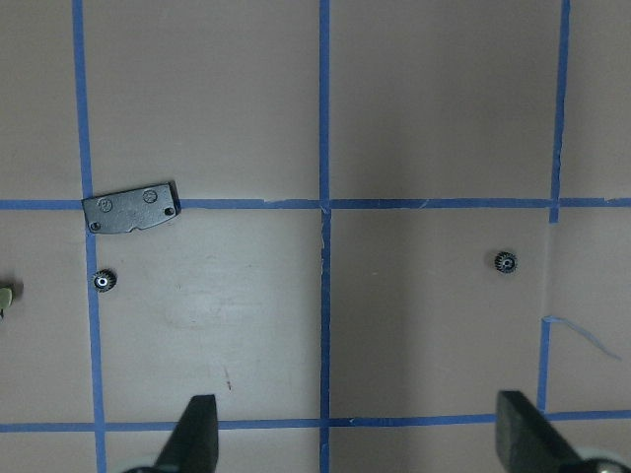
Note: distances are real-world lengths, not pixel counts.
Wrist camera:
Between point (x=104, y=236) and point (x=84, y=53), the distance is 180 mm.
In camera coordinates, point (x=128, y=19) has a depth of 443 mm.
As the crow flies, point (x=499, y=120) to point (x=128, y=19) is 383 mm.
